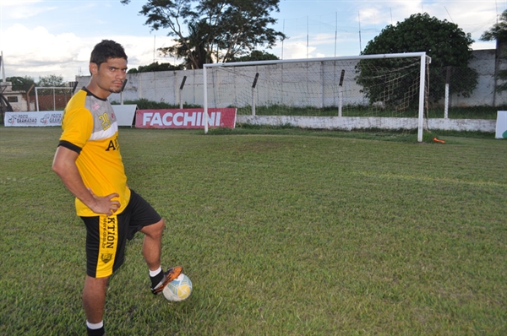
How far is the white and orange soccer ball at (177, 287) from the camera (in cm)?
301.2
